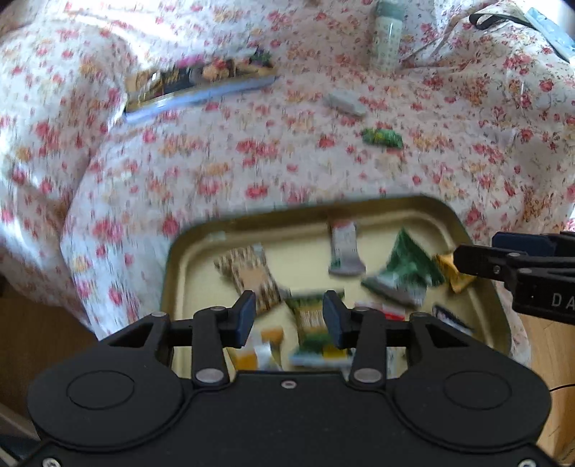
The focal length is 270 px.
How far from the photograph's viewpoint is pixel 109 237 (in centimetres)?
26.7

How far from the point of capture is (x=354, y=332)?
0.090 metres

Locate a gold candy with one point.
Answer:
(451, 271)

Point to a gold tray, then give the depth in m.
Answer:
[187,252], 0.266 m

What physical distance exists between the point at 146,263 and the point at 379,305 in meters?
0.238

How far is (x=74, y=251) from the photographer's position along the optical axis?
0.261 metres

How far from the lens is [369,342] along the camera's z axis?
73 mm

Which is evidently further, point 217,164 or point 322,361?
point 217,164

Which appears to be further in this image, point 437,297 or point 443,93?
point 443,93

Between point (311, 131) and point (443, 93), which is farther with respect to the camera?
point (443, 93)

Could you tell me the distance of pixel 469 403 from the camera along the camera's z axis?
0.138 feet

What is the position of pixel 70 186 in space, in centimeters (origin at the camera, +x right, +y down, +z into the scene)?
(-37.1, -8.0, 33.4)

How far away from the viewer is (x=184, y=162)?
332 mm

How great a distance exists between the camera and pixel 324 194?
285 mm

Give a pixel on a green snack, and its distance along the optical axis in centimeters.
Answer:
(313, 323), 20.4 centimeters

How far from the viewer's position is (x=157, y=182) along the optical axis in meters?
0.312

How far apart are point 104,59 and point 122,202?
1.156 feet

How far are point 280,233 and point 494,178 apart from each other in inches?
12.80

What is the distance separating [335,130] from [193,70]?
283 mm

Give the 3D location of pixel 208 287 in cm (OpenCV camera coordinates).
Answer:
(-7.9, 5.2, 24.9)
